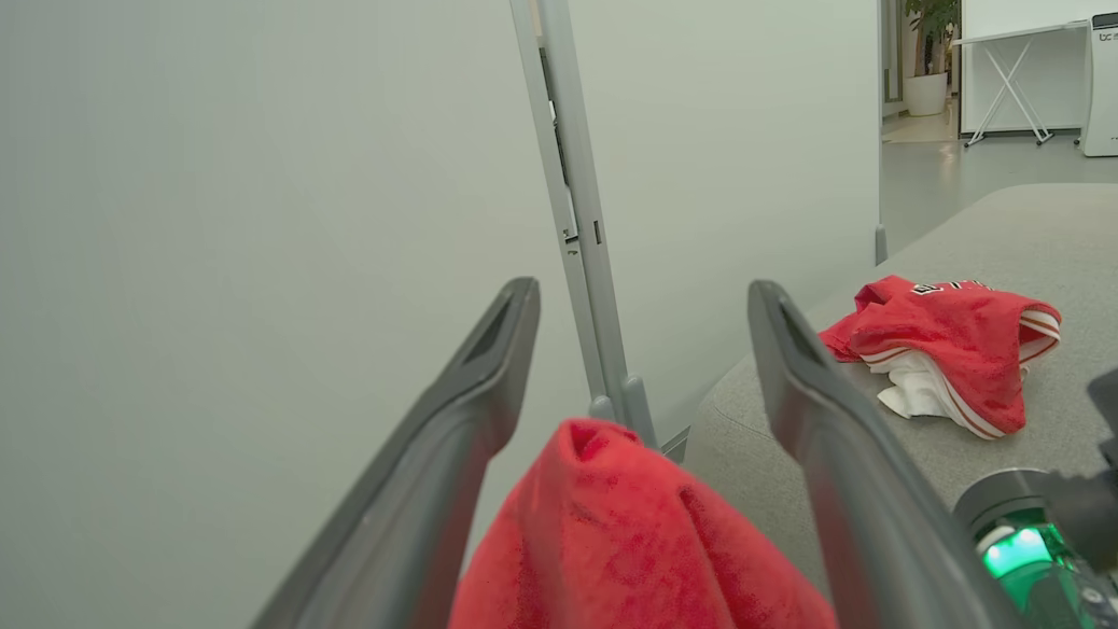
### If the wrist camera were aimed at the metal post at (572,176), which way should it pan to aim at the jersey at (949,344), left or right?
right

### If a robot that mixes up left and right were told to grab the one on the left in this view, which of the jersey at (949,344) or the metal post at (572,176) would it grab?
the jersey

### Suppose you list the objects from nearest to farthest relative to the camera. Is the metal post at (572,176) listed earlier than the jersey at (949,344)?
no

